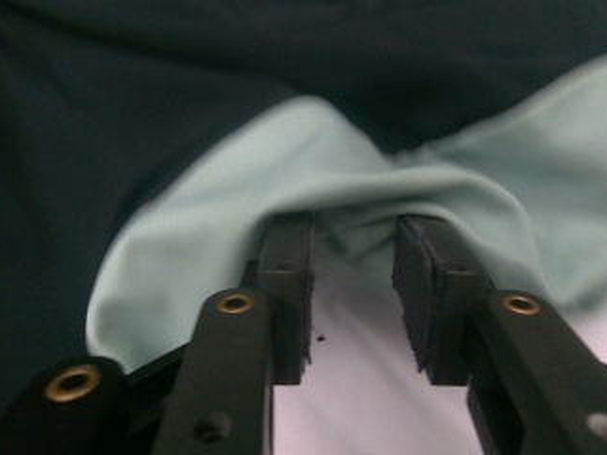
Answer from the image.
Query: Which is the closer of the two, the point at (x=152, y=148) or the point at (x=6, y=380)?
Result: the point at (x=6, y=380)
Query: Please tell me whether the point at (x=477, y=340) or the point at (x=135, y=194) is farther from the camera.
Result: the point at (x=135, y=194)
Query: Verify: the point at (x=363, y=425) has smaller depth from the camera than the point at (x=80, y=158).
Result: yes
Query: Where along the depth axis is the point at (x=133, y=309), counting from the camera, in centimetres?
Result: 11.1 centimeters
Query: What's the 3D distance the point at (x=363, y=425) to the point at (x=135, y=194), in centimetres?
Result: 10.4 centimeters
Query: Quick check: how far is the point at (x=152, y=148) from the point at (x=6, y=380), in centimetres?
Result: 8.2 centimeters
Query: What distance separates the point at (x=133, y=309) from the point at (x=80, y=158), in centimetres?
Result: 7.4 centimeters
